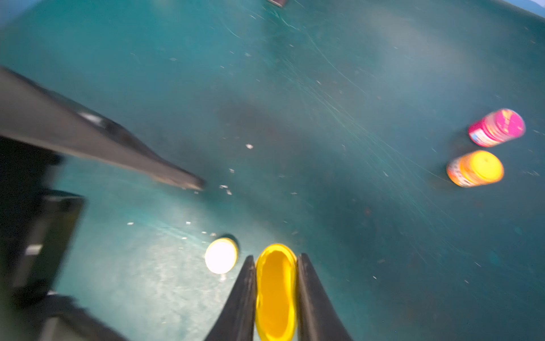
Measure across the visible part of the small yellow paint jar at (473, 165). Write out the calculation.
Actual size ≈ 3.5 cm
Edges: (471, 153), (478, 185)
Apparent size = √((478 − 471)² + (185 − 153)²) = 33 px
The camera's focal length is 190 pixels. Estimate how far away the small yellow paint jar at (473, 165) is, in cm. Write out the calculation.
Distance from the camera = focal length × actual size / apparent size = 190 × 3.5 / 33 = 20.2 cm
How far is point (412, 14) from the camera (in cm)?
33.2
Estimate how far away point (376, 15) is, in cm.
33.1
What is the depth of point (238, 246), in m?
0.227
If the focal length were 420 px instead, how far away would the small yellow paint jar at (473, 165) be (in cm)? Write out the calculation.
Distance from the camera = focal length × actual size / apparent size = 420 × 3.5 / 33 = 44.5 cm
